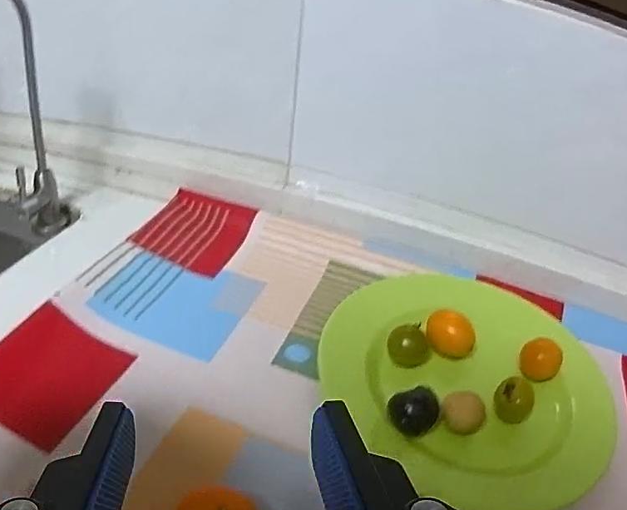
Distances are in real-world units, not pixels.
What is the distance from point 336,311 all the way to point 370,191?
0.457 feet

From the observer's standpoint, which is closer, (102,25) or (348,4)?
(348,4)

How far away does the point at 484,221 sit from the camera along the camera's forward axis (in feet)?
1.407

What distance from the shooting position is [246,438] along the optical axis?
27.8 centimetres

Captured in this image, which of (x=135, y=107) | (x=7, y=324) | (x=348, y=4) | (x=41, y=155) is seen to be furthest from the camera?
(x=135, y=107)

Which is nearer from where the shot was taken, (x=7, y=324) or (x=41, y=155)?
(x=7, y=324)

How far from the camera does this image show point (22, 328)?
0.301m

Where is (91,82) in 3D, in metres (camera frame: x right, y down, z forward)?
(-0.227, -0.185, 0.482)

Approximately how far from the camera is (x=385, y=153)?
0.430 m

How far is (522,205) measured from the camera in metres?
0.411

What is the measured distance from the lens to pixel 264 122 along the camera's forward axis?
1.477 ft

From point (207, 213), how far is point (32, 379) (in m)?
0.234

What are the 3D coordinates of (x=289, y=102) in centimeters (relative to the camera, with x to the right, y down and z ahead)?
(-1.8, -13.2, 43.3)

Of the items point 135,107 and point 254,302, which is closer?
point 254,302

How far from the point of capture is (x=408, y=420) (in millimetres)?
280

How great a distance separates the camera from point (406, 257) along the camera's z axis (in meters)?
0.437

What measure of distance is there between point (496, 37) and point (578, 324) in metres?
0.241

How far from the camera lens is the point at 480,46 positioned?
0.359 meters

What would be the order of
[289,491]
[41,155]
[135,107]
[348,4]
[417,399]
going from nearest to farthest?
[289,491]
[417,399]
[348,4]
[41,155]
[135,107]

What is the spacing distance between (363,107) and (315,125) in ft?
0.154

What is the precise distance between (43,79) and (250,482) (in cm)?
48.6

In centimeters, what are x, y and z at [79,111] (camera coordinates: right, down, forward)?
(-25.2, -16.2, 50.7)

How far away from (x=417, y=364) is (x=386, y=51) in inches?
9.43
